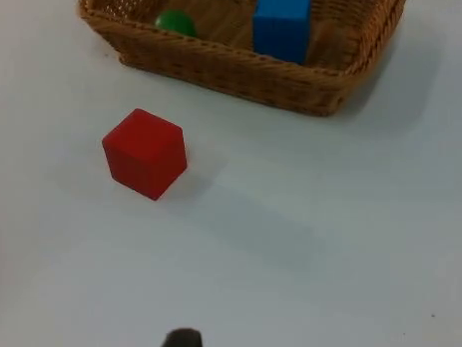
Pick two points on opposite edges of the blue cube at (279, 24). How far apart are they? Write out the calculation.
Real size ≈ 5.2 cm
Edge pixels: (252, 24), (309, 26)
Size in the image = √((309 − 252)² + (26 − 24)²) = 57 px
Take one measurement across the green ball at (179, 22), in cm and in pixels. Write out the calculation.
Real size ≈ 3.6 cm
Edge pixels: (157, 16), (194, 26)
Size in the image = √((194 − 157)² + (26 − 16)²) = 38 px
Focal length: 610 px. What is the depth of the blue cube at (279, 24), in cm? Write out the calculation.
Distance = focal length × real size ÷ size in the image = 610 × 5.2 ÷ 57 = 55.6 cm
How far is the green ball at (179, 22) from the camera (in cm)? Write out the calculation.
Distance = focal length × real size ÷ size in the image = 610 × 3.6 ÷ 38 = 57.8 cm
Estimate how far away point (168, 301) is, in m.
0.445
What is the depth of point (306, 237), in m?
0.478
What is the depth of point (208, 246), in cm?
47.5
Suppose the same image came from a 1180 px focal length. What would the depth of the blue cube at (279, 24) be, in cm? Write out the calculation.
Distance = focal length × real size ÷ size in the image = 1180 × 5.2 ÷ 57 = 107.6 cm
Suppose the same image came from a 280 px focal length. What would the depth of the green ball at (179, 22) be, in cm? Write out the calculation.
Distance = focal length × real size ÷ size in the image = 280 × 3.6 ÷ 38 = 26.5 cm
